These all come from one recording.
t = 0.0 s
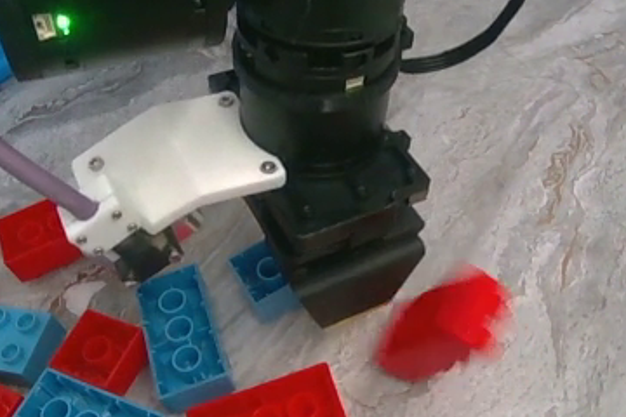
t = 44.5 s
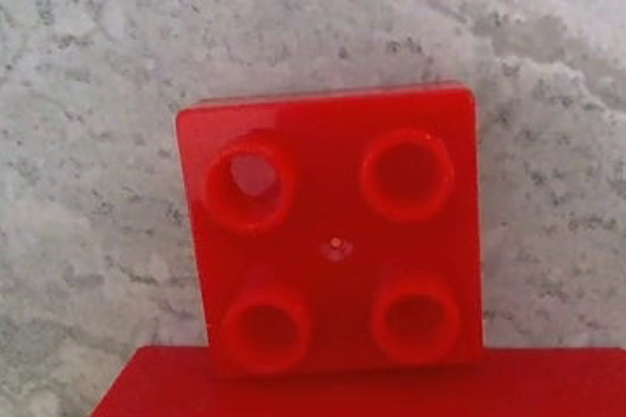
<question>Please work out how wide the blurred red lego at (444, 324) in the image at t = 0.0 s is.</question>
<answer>1.3 in</answer>
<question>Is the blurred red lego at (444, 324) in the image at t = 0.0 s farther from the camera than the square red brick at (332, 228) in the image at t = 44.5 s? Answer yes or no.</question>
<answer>Yes</answer>
